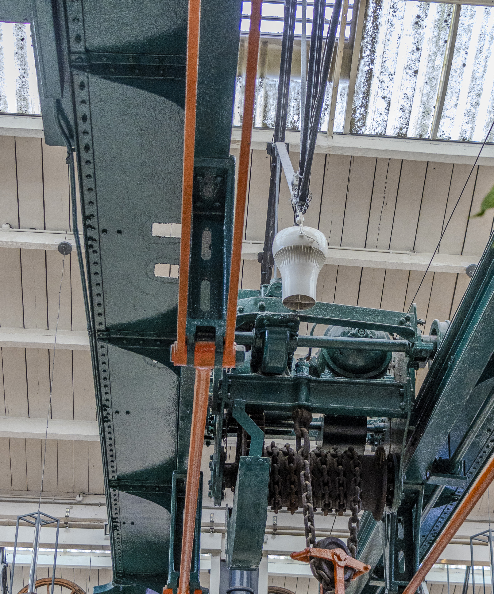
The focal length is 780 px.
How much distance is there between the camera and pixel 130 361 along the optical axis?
5594mm

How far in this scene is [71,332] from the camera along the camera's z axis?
1365 cm

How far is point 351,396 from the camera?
6092 millimetres

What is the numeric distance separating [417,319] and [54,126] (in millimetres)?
3489

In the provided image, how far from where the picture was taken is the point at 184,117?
406 centimetres

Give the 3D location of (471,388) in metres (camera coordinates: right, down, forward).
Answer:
(1.64, 0.67, 5.72)

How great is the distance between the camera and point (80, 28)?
13.1 feet

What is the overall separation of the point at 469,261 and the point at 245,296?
7.39 meters

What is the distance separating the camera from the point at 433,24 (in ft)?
36.6

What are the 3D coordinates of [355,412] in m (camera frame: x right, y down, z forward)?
(0.85, 0.90, 6.09)

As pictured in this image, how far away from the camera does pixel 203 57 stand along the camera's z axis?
12.9 ft

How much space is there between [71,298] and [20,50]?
416 cm

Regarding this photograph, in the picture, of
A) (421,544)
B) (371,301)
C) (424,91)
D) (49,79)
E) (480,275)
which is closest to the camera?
(49,79)

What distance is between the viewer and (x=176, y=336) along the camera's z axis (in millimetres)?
5102

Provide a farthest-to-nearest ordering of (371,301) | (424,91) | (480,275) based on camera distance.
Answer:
(371,301)
(424,91)
(480,275)

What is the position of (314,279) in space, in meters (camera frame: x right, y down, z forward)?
(0.42, -0.11, 4.89)

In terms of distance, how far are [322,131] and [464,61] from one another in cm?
223

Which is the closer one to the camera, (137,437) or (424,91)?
(137,437)

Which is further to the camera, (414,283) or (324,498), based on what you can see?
(414,283)

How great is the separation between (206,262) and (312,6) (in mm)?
7760

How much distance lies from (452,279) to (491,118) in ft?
10.1

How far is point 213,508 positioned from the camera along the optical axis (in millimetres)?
15363
